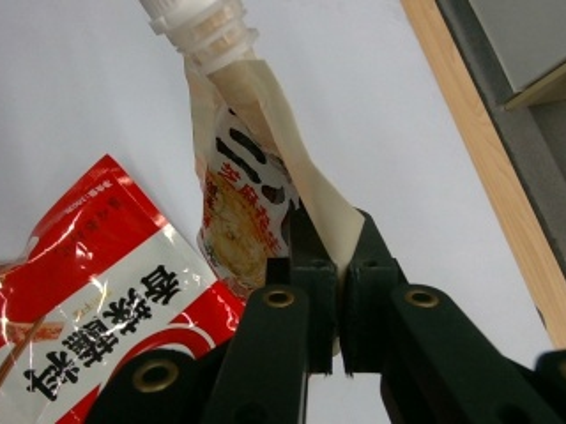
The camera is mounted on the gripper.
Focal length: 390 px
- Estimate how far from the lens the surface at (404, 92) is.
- 0.430 metres
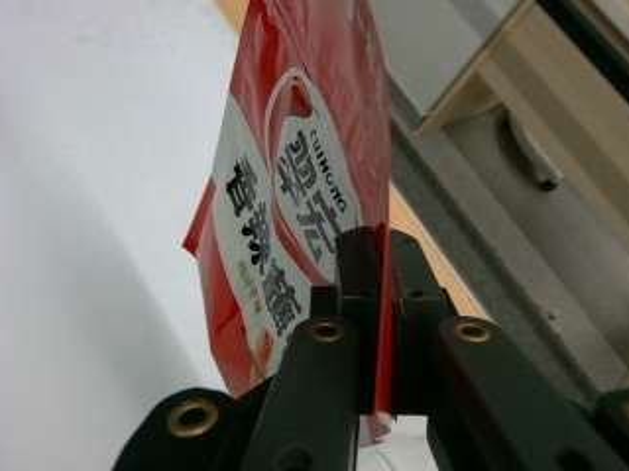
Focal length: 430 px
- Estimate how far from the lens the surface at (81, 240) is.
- 0.356 metres
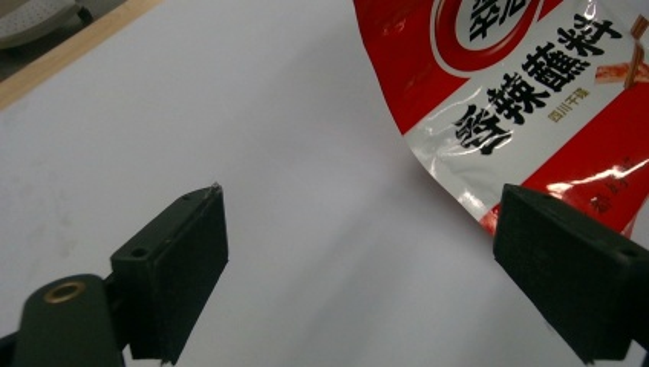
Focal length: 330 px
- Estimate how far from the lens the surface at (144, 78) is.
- 0.290 metres
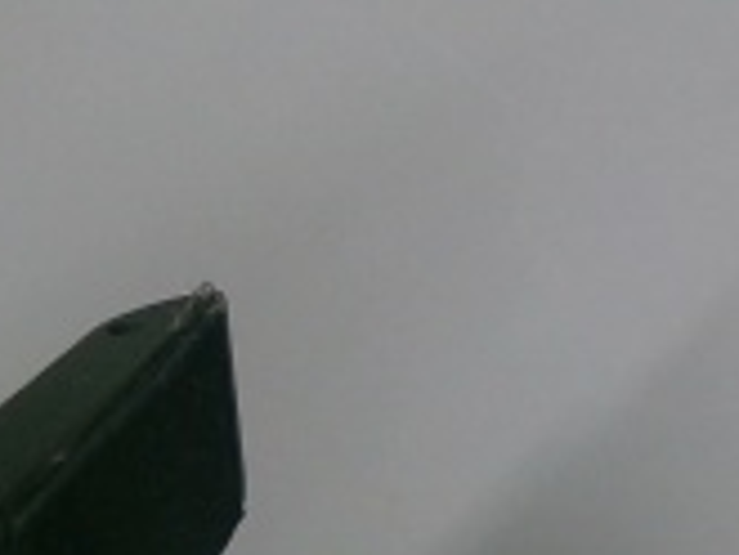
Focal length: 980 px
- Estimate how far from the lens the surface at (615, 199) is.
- 0.176 metres
